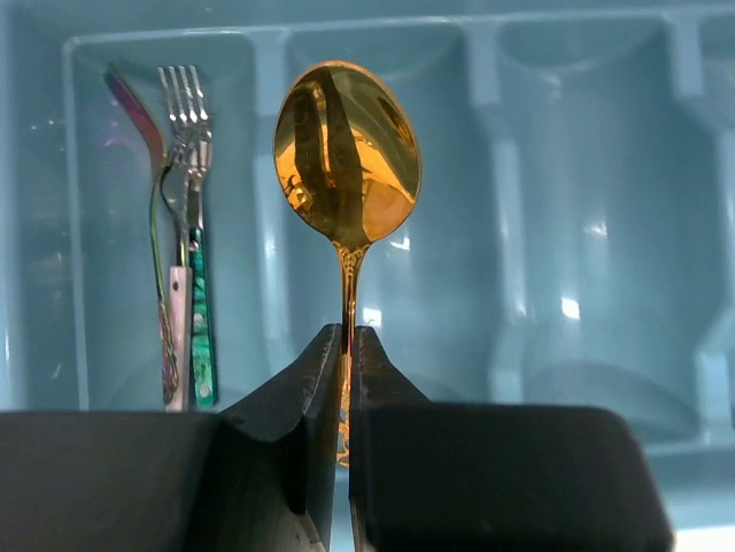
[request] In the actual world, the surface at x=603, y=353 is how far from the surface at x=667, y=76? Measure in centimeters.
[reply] About 17.0 centimeters, straight-line.
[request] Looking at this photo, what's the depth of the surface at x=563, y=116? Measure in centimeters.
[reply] Roughly 29.1 centimeters.
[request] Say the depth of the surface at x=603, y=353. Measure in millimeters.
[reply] Its depth is about 285 millimeters.
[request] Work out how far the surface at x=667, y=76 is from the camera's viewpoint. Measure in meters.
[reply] Around 0.260 meters.
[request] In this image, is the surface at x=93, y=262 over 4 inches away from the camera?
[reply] Yes.
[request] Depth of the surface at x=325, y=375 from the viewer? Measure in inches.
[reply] Depth: 4.1 inches.
